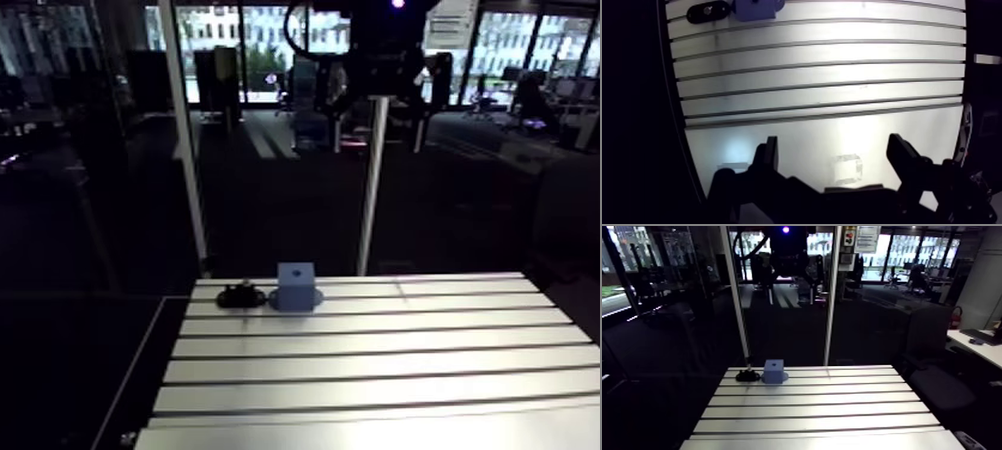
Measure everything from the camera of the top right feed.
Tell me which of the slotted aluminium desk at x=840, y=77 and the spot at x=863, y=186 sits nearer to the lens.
Looks like the slotted aluminium desk at x=840, y=77.
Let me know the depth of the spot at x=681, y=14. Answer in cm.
Depth: 45.9 centimeters.
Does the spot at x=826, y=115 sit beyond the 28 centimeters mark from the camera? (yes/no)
Yes.
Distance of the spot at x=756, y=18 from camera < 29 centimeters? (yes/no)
No.
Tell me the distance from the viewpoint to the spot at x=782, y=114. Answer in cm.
Depth: 55.3 centimeters.
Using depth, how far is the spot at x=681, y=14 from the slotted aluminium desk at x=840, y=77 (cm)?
41.2 centimeters
